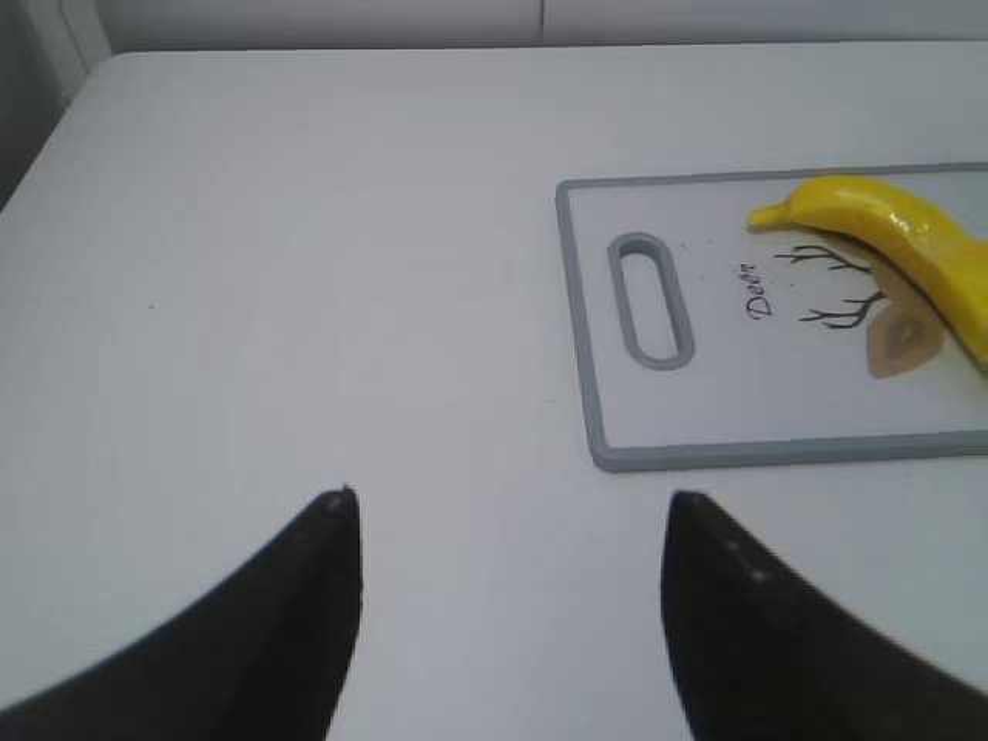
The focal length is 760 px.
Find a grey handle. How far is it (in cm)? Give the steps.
Location: (636, 243)
Edge pixels: (618, 310), (681, 293)
Size in pixels = sqrt((681 - 618)^2 + (310 - 293)^2) = 65 px
Real size: about 4.0 cm
Distance = focal length * real size / size in pixels = 760 * 4.0 / 65 = 46.8 cm
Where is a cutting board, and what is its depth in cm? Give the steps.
Location: (735, 348)
Edge pixels: (574, 327), (934, 310)
Size in pixels = sqrt((934 - 574)^2 + (327 - 310)^2) = 360 px
Real size: about 21.1 cm
Distance = focal length * real size / size in pixels = 760 * 21.1 / 360 = 44.5 cm
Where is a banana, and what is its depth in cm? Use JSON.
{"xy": [923, 243], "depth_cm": 44.4}
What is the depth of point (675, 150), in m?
0.557
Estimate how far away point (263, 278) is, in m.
0.482
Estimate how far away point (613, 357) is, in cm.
43.1
